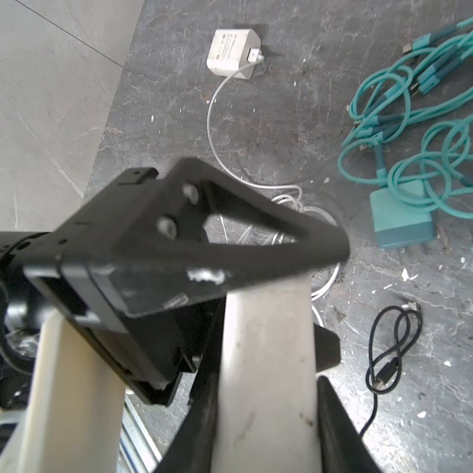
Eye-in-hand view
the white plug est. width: 4.9 cm
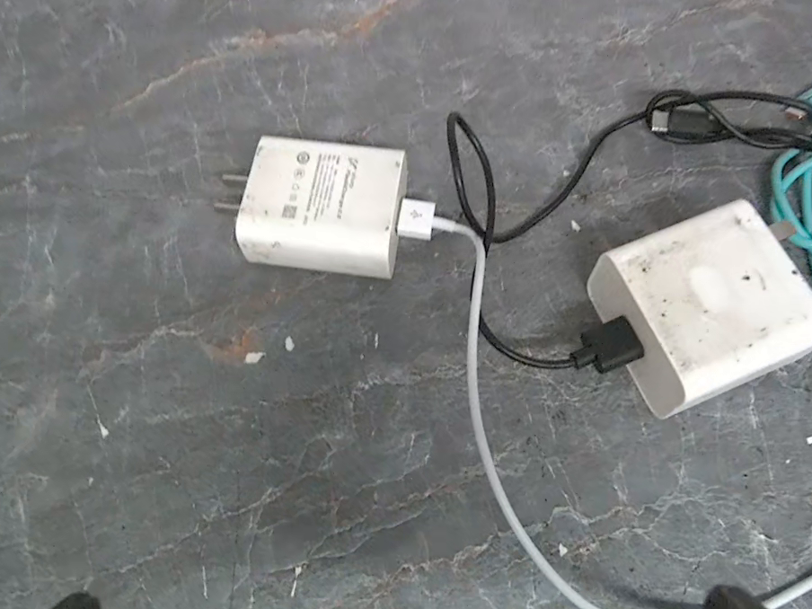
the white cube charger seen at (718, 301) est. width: 5.8 cm
